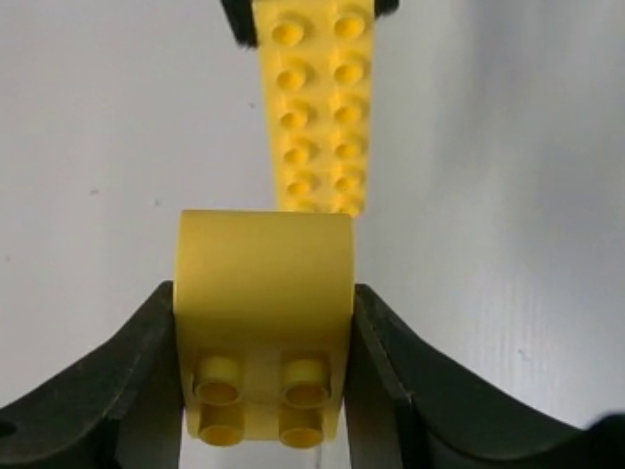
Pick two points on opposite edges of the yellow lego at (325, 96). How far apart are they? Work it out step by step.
Actual size ≈ 2.8 cm
Edge pixels: (265, 103), (369, 91)
Size in the image = √((369 - 265)² + (103 - 91)²) = 105 px
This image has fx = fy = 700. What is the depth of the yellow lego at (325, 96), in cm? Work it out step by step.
Distance = focal length × actual size / size in the image = 700 × 2.8 / 105 = 18.7 cm
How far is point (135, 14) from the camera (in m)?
0.55
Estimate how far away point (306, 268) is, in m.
0.12
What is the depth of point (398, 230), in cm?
38.7
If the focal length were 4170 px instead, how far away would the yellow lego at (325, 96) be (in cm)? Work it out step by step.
Distance = focal length × actual size / size in the image = 4170 × 2.8 / 105 = 111.2 cm
